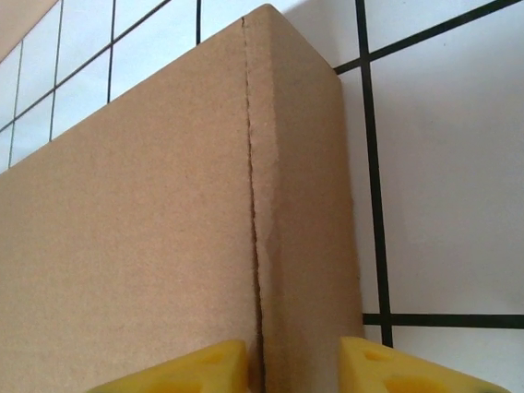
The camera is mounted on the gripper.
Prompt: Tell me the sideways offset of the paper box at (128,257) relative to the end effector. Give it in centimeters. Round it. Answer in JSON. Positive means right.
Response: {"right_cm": -6}

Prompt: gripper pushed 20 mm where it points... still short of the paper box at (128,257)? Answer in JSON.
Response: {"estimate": true}

